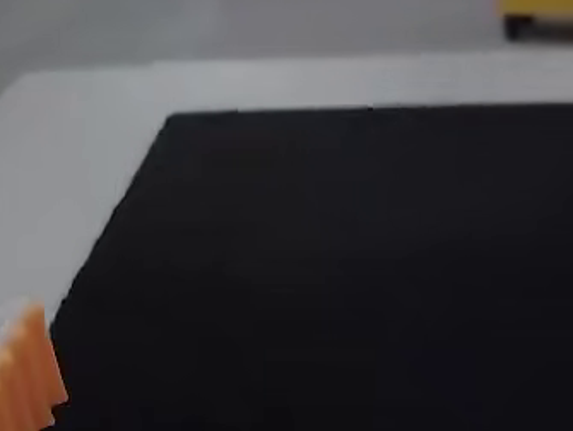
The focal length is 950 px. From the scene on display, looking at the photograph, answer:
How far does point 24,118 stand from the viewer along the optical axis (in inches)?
35.97

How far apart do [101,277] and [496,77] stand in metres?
0.510

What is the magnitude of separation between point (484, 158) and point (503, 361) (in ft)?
0.939

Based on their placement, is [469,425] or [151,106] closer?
[469,425]

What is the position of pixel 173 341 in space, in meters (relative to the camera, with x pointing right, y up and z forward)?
(-0.065, -0.071, 0.526)

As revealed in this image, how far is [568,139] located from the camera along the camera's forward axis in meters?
0.770

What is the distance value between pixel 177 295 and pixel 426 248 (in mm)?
166

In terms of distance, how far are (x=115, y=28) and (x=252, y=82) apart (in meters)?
3.093

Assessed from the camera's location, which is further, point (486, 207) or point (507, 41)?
point (507, 41)

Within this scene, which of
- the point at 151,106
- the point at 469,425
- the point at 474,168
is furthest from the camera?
the point at 151,106

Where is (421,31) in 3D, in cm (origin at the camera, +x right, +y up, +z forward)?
(50.0, 68.7, 346.5)

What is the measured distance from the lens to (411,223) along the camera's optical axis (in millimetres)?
645

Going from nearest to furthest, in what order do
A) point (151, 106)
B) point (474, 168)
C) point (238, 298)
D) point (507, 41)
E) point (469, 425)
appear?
point (469, 425) → point (238, 298) → point (474, 168) → point (151, 106) → point (507, 41)

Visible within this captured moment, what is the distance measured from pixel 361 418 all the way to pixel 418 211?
243mm

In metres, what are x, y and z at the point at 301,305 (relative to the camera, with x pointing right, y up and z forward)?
(0.009, -0.053, 0.556)

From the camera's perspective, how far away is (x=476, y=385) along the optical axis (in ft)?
1.536

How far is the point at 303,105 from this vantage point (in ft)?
2.920

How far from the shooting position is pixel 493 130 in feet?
2.613

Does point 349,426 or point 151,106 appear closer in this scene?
point 349,426

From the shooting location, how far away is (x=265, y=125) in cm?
84.3

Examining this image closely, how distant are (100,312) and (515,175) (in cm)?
33.8

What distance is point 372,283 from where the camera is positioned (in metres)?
0.574

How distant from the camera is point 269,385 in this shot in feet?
1.579
